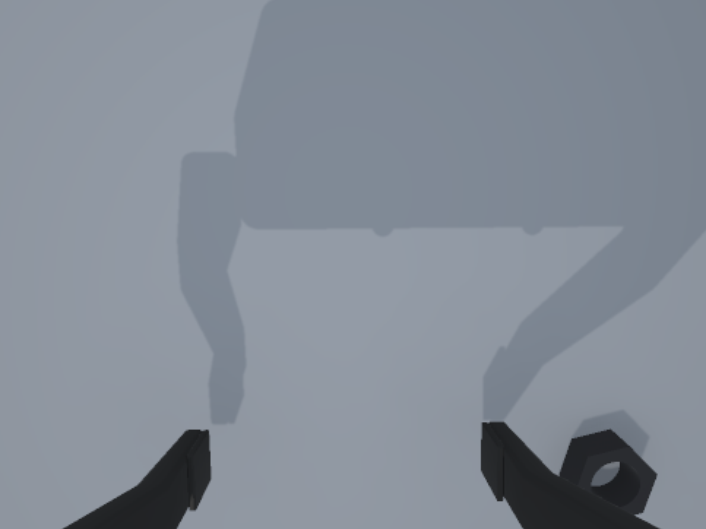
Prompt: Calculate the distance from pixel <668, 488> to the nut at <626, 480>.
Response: 16mm

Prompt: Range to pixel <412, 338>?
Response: 138mm or so.

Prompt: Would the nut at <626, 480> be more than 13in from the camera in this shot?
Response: No.

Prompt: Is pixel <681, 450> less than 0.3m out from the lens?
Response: Yes.

